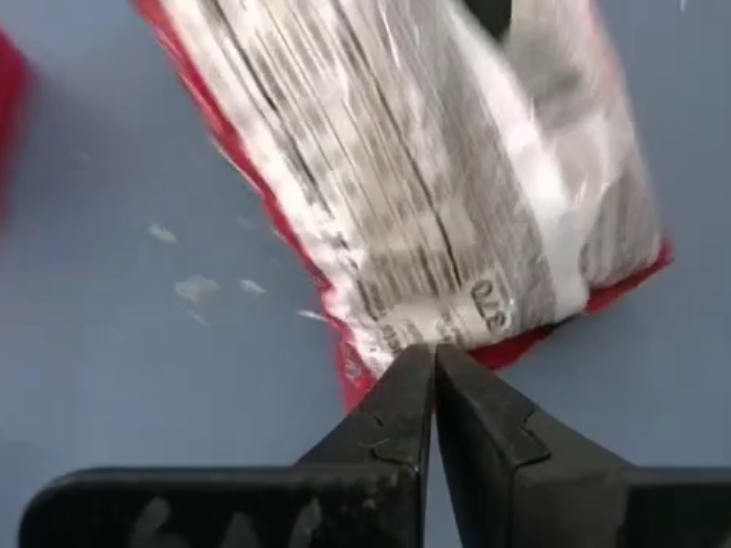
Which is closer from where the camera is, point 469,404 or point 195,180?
point 469,404

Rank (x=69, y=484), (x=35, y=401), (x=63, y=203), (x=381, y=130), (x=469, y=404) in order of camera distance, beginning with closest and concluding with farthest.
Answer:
1. (x=69, y=484)
2. (x=469, y=404)
3. (x=381, y=130)
4. (x=35, y=401)
5. (x=63, y=203)

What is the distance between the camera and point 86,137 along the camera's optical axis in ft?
0.758

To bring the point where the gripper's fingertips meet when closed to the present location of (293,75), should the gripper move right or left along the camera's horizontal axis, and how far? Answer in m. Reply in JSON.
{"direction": "left", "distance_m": 0.030}

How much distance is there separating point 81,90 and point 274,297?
15.2 centimetres

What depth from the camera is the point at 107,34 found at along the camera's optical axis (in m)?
0.253

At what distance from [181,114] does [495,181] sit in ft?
0.552

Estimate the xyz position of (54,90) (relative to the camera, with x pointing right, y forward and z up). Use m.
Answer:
(-0.151, 0.245, 0.089)

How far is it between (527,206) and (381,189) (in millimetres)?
34

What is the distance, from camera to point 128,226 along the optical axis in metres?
0.209

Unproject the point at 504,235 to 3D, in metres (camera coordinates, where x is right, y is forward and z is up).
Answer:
(0.033, 0.114, 0.009)

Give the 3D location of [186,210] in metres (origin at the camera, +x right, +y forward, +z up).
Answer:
(-0.074, 0.207, 0.026)

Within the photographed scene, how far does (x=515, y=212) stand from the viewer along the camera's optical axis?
0.369ft

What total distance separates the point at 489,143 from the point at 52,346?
0.598 feet

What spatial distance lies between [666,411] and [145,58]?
10.45 inches

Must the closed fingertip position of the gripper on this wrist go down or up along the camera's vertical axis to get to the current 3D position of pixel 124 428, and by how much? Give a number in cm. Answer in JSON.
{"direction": "down", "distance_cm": 3.5}

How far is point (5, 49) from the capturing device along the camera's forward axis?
0.777ft

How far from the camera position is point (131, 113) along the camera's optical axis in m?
0.231

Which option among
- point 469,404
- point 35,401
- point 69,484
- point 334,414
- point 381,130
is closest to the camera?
point 69,484

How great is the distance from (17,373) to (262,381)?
0.100 meters

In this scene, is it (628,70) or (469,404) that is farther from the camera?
(628,70)

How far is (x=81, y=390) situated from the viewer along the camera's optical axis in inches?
7.37

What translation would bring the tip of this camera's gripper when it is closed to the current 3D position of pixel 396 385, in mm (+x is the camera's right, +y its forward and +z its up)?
(-10, -27, 2)

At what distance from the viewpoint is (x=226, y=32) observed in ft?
0.340

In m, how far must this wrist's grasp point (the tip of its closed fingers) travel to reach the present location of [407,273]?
0.022

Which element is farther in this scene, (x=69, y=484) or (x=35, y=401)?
(x=35, y=401)

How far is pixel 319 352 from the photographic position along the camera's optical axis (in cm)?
17.6
